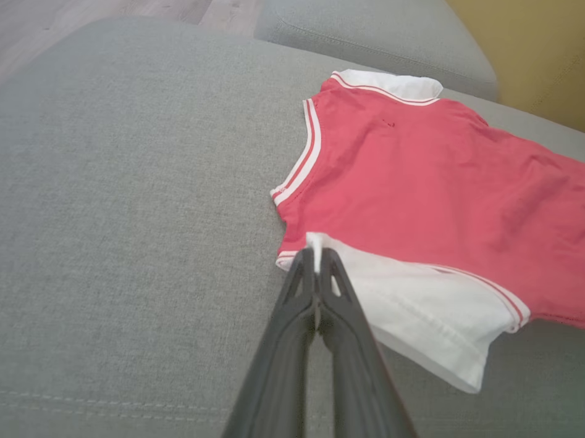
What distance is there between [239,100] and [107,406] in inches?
11.36

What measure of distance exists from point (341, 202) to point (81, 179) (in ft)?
0.685

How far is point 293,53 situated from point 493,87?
0.528 m

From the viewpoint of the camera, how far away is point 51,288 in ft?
0.655

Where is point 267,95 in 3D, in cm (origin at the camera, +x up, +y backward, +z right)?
(14.0, -34.8, -2.8)

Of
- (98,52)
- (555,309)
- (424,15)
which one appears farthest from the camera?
(424,15)

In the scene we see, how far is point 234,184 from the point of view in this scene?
264 millimetres

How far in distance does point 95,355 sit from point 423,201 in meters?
0.279

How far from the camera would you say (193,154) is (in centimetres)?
27.5

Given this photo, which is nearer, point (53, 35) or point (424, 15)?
point (424, 15)

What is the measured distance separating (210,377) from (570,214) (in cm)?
38.6

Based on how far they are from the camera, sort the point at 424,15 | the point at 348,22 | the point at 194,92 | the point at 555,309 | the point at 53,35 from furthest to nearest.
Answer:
the point at 53,35 → the point at 424,15 → the point at 348,22 → the point at 194,92 → the point at 555,309

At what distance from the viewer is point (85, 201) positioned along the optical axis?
0.771ft

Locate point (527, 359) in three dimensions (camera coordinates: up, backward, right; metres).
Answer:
(-0.119, -0.230, 0.198)

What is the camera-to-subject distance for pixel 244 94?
34.2cm

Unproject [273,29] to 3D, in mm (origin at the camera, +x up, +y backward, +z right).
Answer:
(381, -619, -38)

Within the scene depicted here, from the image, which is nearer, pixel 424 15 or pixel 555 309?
pixel 555 309

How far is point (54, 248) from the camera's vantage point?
21.3 centimetres

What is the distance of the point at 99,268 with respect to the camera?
8.31 inches

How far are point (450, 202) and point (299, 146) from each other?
0.157 meters

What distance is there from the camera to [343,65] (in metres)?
0.450

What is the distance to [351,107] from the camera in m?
0.348
